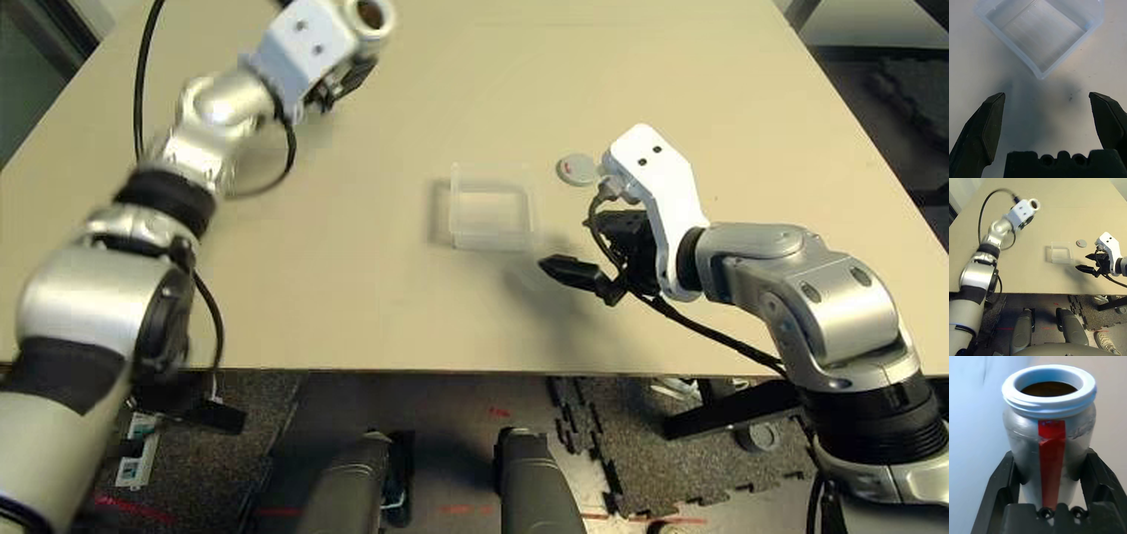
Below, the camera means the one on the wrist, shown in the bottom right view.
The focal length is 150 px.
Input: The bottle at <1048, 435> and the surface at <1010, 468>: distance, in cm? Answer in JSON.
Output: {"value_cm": 3.6}
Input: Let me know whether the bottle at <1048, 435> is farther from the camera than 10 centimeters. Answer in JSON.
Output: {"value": false}
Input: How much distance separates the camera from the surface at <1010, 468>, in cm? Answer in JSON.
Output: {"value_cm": 8.8}
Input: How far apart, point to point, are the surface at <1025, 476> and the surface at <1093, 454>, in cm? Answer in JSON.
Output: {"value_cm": 4.7}
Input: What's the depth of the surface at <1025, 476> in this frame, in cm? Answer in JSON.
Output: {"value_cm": 9.3}
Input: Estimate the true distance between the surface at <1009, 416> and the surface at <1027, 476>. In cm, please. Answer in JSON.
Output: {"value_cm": 3.9}
